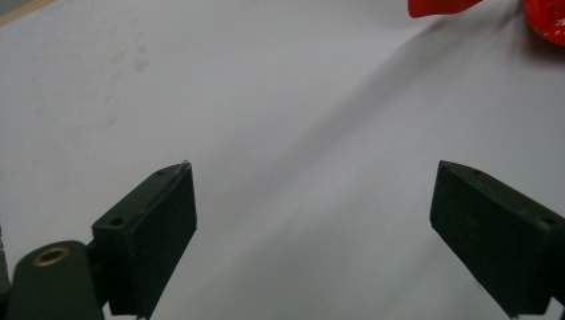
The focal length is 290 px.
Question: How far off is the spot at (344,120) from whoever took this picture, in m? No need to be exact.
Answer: 0.17

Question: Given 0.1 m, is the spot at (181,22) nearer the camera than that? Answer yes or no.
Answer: No.

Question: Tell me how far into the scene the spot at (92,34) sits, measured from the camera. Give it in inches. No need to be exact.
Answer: 10

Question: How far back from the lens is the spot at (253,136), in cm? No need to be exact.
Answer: 18

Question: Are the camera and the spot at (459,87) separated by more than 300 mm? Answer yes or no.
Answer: No.

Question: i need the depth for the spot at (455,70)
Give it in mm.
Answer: 175

